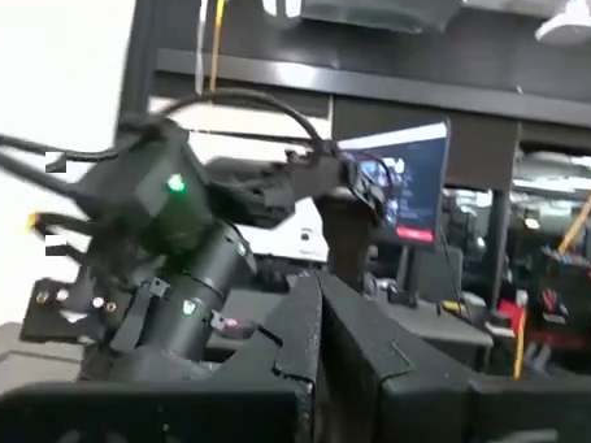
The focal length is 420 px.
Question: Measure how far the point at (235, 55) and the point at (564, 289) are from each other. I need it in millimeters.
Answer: 2900 mm

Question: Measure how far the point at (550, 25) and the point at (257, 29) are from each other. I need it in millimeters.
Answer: 2162 mm

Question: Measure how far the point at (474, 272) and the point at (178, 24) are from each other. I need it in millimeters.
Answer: 3377 mm

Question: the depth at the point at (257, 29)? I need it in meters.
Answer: 3.532 m

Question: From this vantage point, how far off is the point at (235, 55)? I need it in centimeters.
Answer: 352.0 cm

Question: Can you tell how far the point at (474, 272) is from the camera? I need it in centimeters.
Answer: 382.5 cm

